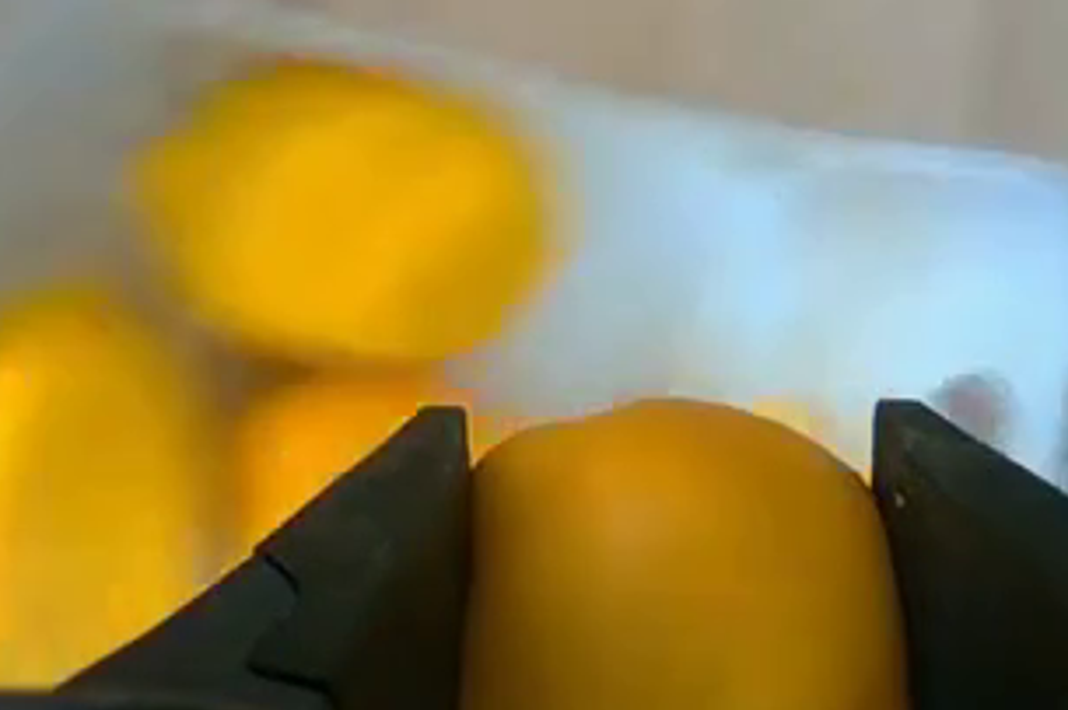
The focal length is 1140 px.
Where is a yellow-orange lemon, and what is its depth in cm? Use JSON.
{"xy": [670, 631], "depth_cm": 8.5}
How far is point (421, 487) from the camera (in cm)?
8.6
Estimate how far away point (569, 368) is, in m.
0.246
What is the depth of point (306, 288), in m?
0.166
